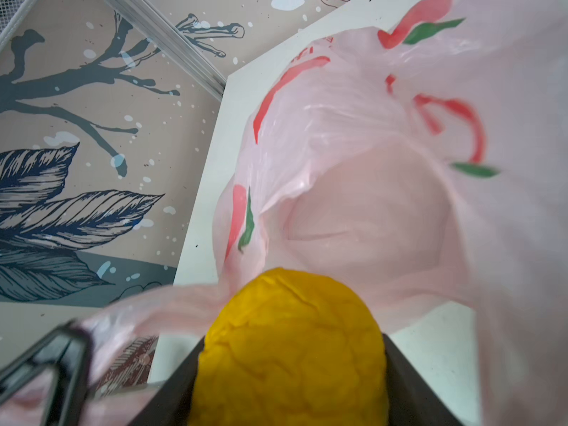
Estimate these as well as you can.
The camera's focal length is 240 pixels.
Of the surface at x=298, y=306 and the surface at x=37, y=267, nearest the camera position is the surface at x=298, y=306.
The distance from the camera to the surface at x=16, y=106 comes out to 38.7 cm.
Relative to the camera, the surface at x=467, y=342 sits at a depth of 19.0 cm.
The distance from the camera to the surface at x=14, y=142 comes out to 38.4 cm.
The camera's distance to the surface at x=194, y=84 is greater than its distance to the surface at x=82, y=112 by 17.8 cm.
A string stretched from the surface at x=467, y=342 to the surface at x=14, y=142 would measure 62.7 cm.
The estimated distance from the surface at x=37, y=267 to the surface at x=82, y=112 is 25.7 cm.
